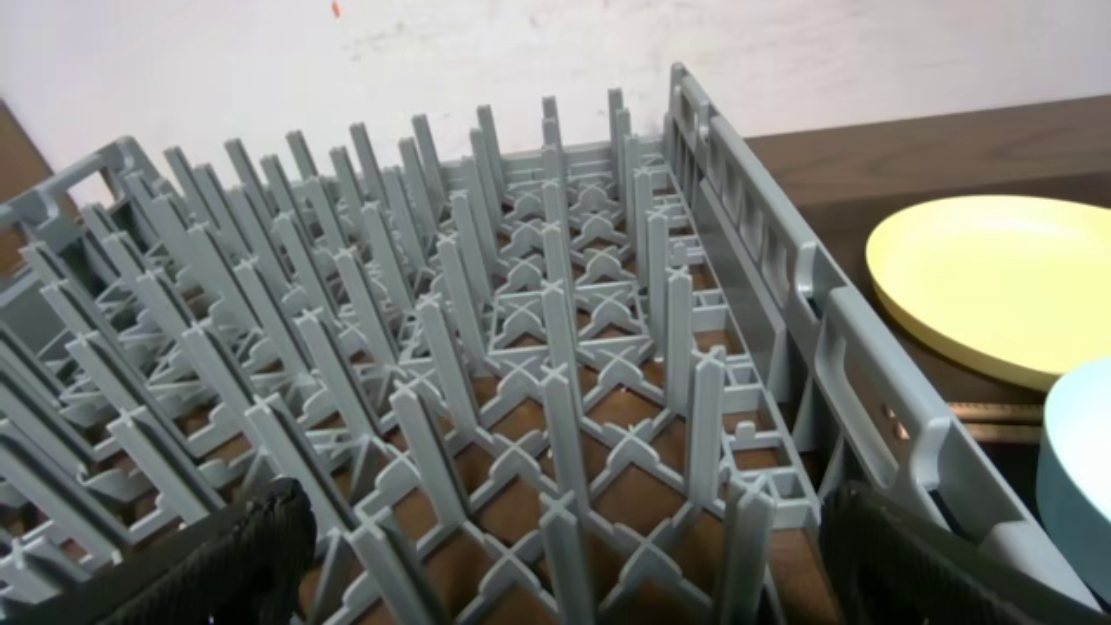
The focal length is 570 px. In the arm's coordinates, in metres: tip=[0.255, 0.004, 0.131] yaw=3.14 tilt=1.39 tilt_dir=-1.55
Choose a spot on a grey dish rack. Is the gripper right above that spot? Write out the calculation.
Grey dish rack: at (519, 348)
Spot straight below the gripper: below the image
Gap right in the image: about -0.036 m
Gap up in the image: about 0.192 m
Image right, in the arm's axes = (cos(yaw), sin(yaw)) = (cos(3.14), sin(3.14)) = (-1.000, 0.002)
Image up, in the arm's axes = (-sin(yaw), cos(yaw)) = (-0.002, -1.000)
Move = gap right * image right + gap up * image up = -0.036 * (-1.000, 0.002) + 0.192 * (-0.002, -1.000) = (0.036, -0.192) m
Target = tip + move = (0.255, 0.004) + (0.036, -0.192) = (0.291, -0.188) m
Length of the move = sqrt(0.036^2 + (-0.192)^2) = 0.195 m
Lined up (within 0.02 m)? 0.195 >= 0.02, so no
